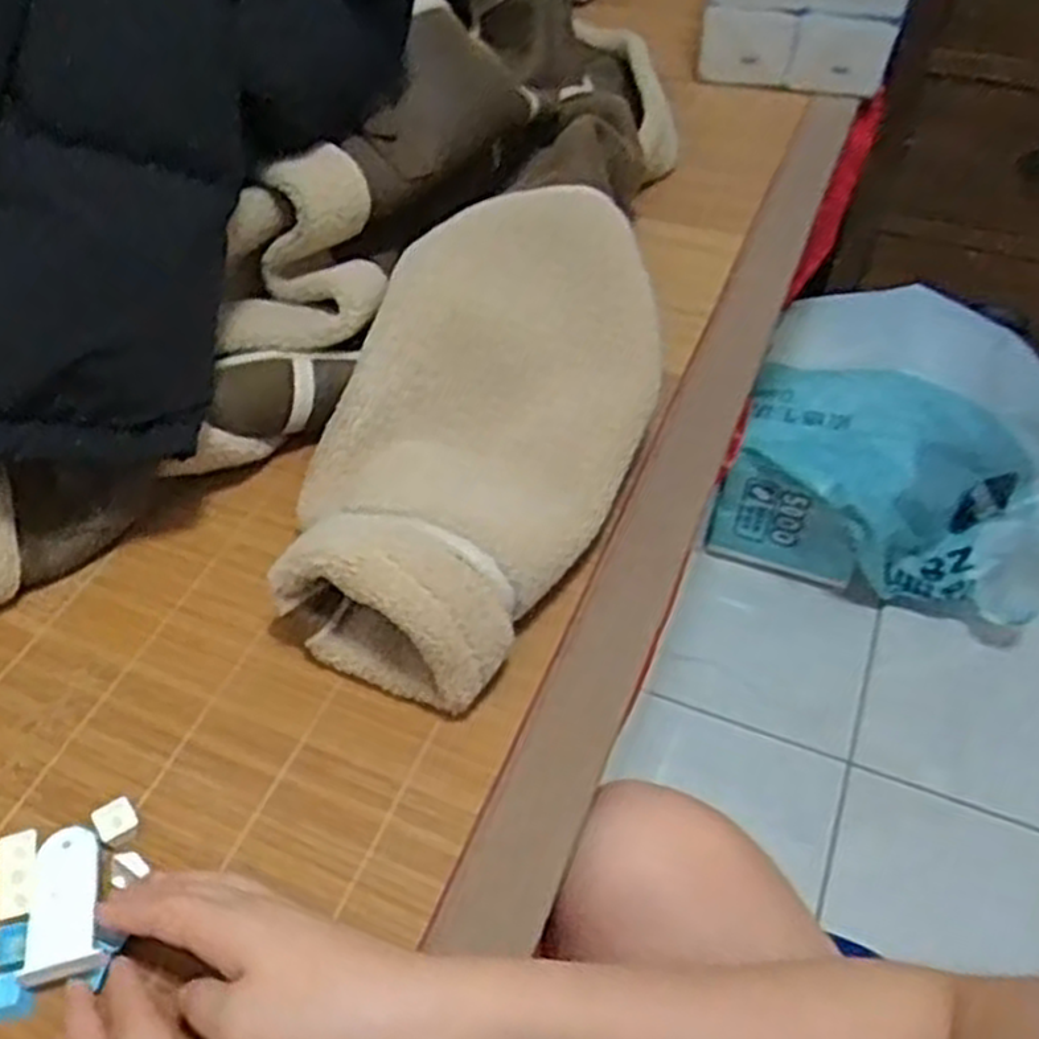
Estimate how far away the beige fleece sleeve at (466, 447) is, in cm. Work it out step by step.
Edge pixels: (590, 188), (374, 686)
Actual span ≈ 33.2 cm
Apparent span = √((590 - 374)² + (686 - 188)²) = 543 px
Focal length ≈ 1040 px
Depth = focal length × actual span / apparent span = 1040 × 33.2 / 543 = 63.6 cm
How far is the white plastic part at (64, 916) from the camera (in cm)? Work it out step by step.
Edge pixels: (76, 824), (56, 982)
Actual span ≈ 7.2 cm
Apparent span = √((76 - 56)² + (982 - 824)²) = 159 px
Depth = focal length × actual span / apparent span = 1040 × 7.2 / 159 = 47.1 cm
